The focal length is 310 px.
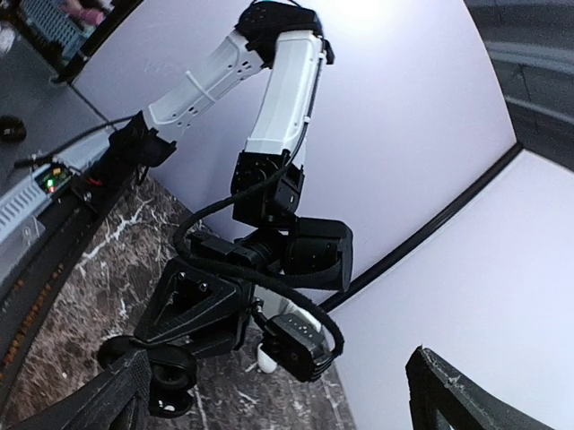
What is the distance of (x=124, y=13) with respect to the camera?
50.7 centimetres

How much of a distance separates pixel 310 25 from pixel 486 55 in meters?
0.711

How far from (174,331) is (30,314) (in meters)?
0.192

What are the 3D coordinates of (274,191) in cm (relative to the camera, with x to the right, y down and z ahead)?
(-0.4, -2.5, 30.8)

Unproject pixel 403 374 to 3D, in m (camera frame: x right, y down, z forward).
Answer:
(0.320, 0.408, 0.672)

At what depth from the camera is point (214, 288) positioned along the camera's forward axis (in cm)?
21.5

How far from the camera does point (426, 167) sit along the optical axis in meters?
0.835

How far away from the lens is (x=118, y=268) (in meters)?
0.396

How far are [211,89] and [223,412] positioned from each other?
0.456 m

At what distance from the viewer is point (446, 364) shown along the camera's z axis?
0.251 ft

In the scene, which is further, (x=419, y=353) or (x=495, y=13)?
(x=495, y=13)

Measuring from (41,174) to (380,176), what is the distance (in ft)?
2.585

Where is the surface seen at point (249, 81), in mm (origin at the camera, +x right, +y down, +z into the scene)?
(-64, -298, 639)

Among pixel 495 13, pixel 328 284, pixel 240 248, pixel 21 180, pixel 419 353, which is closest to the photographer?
pixel 419 353

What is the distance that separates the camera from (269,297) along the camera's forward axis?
0.799 ft

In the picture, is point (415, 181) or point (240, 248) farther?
point (415, 181)

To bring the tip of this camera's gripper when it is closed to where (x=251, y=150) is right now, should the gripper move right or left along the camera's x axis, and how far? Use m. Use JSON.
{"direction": "left", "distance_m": 0.029}

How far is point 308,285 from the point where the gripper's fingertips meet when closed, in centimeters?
19.1

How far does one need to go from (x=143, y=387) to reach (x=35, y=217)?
13.58 inches

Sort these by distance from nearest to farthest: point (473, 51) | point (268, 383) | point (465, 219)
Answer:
1. point (268, 383)
2. point (473, 51)
3. point (465, 219)

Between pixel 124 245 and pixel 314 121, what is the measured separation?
0.509 meters

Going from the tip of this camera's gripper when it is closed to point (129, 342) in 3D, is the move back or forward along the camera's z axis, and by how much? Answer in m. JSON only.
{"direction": "forward", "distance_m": 0.075}

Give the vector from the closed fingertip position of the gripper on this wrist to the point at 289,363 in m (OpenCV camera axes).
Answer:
(0.008, 0.056, 0.114)

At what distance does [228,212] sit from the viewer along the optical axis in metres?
0.768

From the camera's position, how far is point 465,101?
0.748m

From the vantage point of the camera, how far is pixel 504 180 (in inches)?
32.41

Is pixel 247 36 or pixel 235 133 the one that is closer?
pixel 247 36
